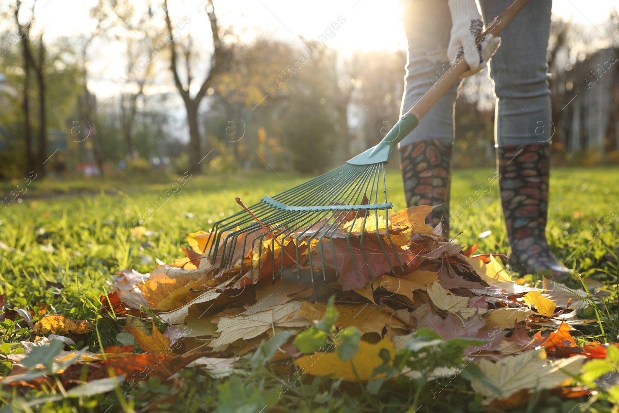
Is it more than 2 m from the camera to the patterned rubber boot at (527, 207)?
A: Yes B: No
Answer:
B
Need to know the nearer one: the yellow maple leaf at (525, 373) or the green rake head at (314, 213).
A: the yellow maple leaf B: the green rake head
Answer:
A
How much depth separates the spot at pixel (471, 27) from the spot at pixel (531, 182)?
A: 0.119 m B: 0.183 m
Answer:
B
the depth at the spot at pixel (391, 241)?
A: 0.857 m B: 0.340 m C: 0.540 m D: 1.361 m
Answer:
A
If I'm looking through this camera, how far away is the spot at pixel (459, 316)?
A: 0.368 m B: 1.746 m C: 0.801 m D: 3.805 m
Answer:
C
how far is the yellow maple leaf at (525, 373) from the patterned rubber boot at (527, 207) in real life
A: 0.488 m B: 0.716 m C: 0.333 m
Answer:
B
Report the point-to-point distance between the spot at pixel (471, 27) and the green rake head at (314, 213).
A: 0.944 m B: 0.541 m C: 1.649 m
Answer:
B
